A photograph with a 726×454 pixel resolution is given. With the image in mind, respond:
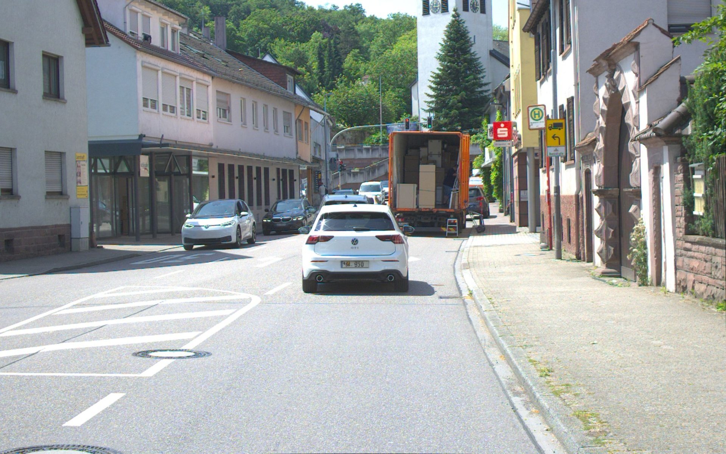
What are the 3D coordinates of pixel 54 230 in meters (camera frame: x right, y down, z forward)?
(-8.91, 0.24, 37.66)

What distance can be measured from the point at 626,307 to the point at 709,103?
2.76 meters

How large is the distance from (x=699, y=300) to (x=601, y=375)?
22.0 feet

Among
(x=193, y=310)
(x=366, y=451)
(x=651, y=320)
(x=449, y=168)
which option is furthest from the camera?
(x=449, y=168)

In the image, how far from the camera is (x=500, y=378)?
1121 cm

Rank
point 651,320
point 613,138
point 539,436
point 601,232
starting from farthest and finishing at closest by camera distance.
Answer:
1. point 601,232
2. point 613,138
3. point 651,320
4. point 539,436

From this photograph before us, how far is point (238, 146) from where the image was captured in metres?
59.6

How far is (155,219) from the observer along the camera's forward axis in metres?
54.0

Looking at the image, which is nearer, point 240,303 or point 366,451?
point 366,451

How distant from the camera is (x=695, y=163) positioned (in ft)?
56.9

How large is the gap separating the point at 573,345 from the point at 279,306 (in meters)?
6.59

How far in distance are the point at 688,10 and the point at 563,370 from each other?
19041mm

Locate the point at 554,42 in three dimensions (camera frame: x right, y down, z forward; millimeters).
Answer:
(5719, -5270, 38209)

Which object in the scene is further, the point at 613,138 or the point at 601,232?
the point at 601,232

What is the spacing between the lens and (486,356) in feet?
41.7

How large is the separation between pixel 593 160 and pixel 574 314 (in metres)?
12.8

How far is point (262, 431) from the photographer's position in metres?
8.69

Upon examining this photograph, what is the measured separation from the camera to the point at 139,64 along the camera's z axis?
46447mm

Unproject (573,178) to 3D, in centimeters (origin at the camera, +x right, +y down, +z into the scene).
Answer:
(538, -109, 3269)

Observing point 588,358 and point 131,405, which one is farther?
point 588,358

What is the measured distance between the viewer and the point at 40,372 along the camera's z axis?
11.5m

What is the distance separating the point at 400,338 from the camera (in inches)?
569

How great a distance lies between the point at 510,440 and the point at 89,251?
106 feet
